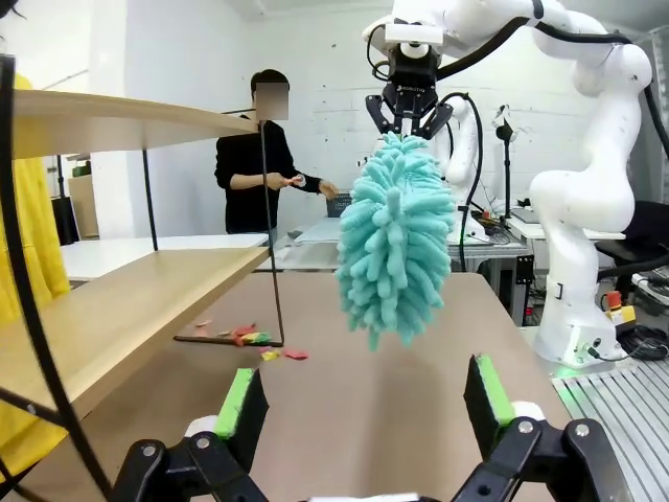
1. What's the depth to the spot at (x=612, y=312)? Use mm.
It's 743 mm away.
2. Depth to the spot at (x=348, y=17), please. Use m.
I'd estimate 2.846 m.
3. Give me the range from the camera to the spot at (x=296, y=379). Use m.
About 0.489 m from the camera.
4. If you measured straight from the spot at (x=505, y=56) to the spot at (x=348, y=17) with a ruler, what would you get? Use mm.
They're about 1445 mm apart.
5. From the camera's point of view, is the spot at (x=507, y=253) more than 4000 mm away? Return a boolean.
False
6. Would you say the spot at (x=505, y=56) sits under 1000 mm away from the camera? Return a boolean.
False
